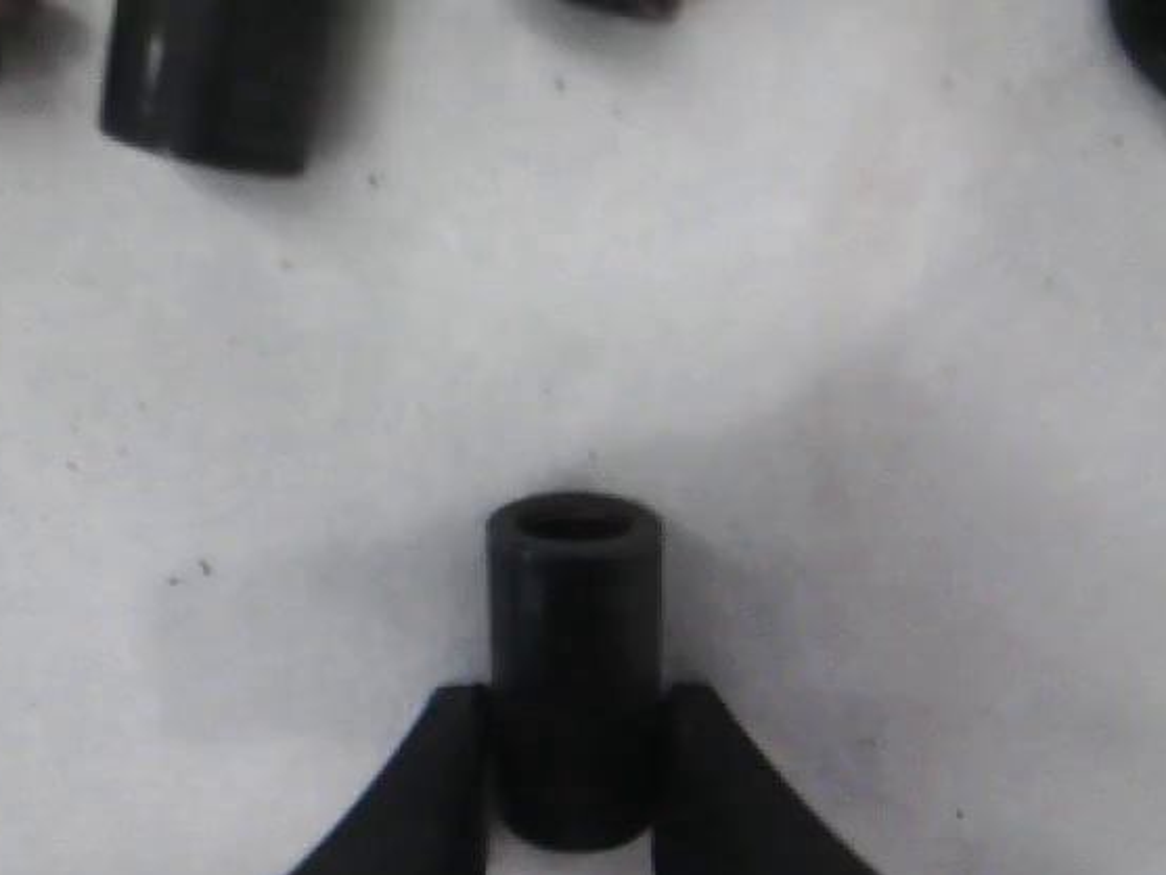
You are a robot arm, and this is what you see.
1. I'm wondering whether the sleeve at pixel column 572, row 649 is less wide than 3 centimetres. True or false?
true
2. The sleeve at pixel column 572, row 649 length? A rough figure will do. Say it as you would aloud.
four centimetres
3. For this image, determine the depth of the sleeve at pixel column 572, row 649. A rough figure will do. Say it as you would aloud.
ten centimetres
